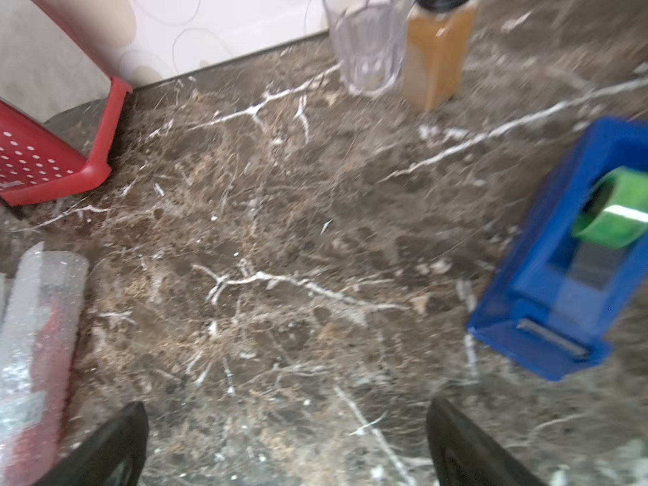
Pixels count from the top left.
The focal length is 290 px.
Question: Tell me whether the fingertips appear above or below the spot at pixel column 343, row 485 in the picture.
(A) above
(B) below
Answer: (A)

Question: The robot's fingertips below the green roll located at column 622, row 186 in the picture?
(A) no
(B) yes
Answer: (B)

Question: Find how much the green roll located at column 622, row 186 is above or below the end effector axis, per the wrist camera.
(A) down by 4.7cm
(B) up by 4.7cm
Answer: (B)

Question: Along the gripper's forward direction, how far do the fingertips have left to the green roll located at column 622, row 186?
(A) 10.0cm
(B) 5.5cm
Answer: (A)

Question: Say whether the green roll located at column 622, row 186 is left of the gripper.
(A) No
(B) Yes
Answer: (A)

